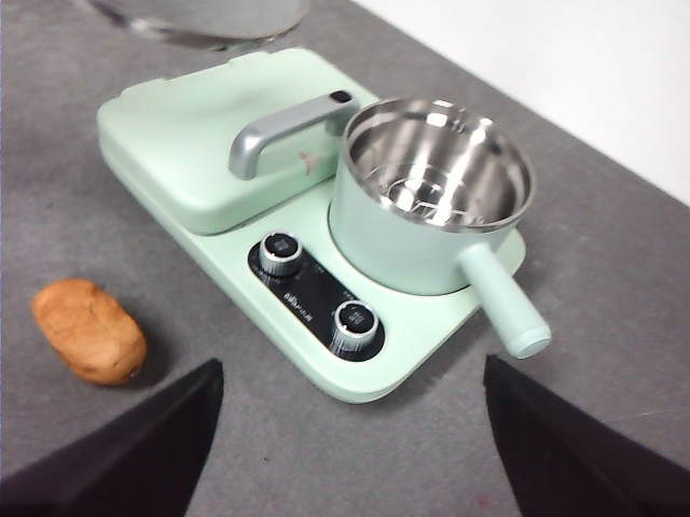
A ruler laid along the potato would read about 9.1 cm.
The small mint-green cylindrical steamer lies at roughly 44.5 cm from the camera.
Straight-line distance, the potato near (97, 338) to the small mint-green cylindrical steamer near (435, 187): 29.8 cm.
